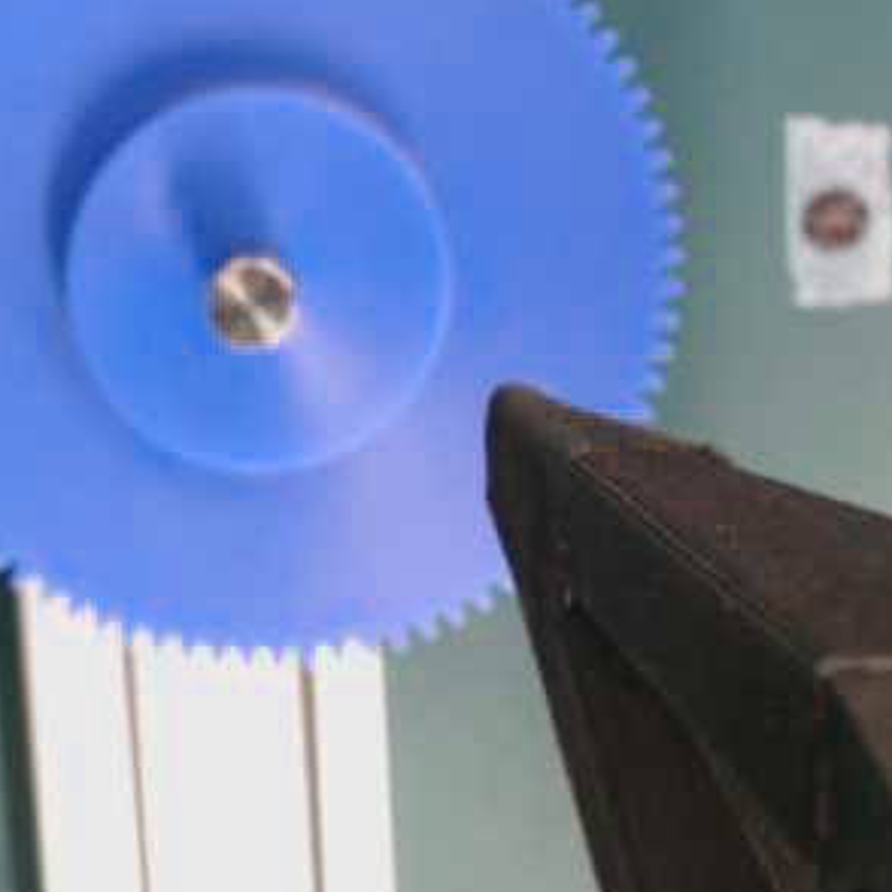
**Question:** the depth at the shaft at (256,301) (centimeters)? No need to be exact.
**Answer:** Roughly 26 centimeters from the viewpoint.

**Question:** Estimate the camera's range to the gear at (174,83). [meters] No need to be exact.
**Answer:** The depth is 0.28 meters.

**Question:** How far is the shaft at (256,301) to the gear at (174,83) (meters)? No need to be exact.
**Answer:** About 0.04 meters, straight-line.

